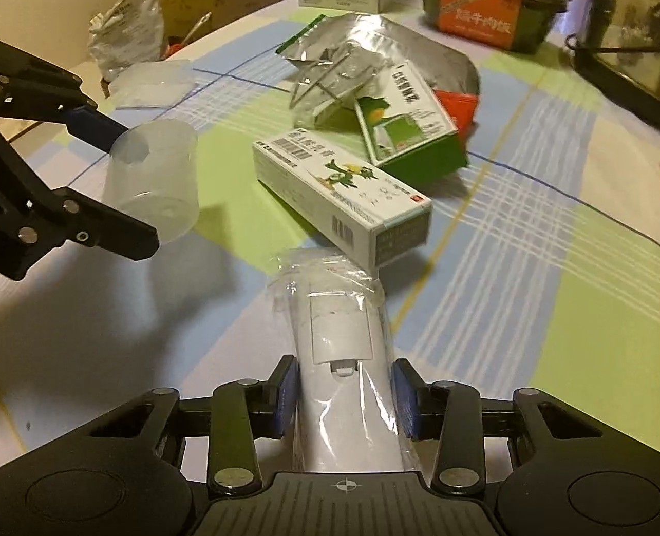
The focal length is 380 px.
Q1. What's the straight distance from the surface at x=596, y=44 over to the surface at x=578, y=33?
A1. 2.0 inches

Q2. How far is the surface at x=626, y=166 from where the picture was taken?
A2. 10.5 inches

Q3. How far away does the surface at x=57, y=361 sit from the point where this was shot?
A3. 7.0 inches

Q4. distance camera the surface at x=596, y=44
A4. 12.8 inches

Q5. Report the depth value at the surface at x=554, y=225.
A5. 8.9 inches

Q6. Judging from the image, how far is the surface at x=429, y=421 from the surface at x=554, y=225?
A6. 7.7 inches

